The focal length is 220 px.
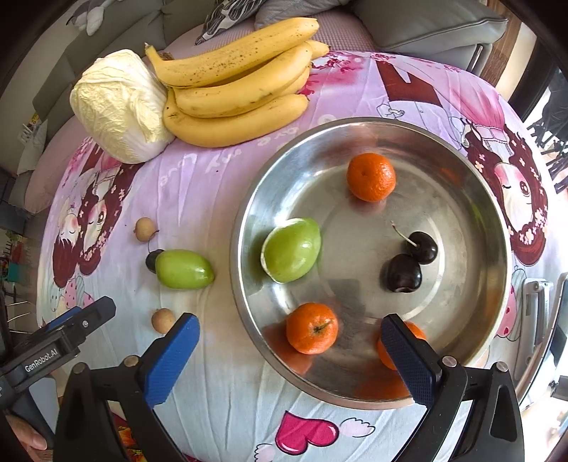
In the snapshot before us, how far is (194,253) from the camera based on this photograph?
180mm

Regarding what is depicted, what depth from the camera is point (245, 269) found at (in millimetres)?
159

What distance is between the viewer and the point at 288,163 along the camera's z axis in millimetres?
173

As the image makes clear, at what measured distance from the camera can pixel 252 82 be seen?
167 millimetres

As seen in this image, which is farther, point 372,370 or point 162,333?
point 162,333

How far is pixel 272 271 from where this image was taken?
0.500ft

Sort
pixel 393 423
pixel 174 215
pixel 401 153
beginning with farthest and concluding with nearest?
pixel 174 215 → pixel 401 153 → pixel 393 423

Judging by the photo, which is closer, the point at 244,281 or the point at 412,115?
the point at 244,281

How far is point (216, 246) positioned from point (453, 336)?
0.229 meters

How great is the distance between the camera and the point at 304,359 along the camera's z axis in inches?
5.81

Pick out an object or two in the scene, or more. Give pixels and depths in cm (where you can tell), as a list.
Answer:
- pale cabbage (121, 107)
- glossy green oval fruit (291, 250): 14.9 cm

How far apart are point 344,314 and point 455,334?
0.338 ft

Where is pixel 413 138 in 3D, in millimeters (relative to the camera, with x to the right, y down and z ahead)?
(114, -102, 154)

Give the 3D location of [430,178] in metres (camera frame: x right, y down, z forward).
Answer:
(0.135, -0.068, 0.166)

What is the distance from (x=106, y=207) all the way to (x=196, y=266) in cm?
23.4

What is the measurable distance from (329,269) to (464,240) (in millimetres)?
132

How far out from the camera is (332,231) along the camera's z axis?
180mm

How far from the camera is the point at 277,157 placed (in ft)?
0.552
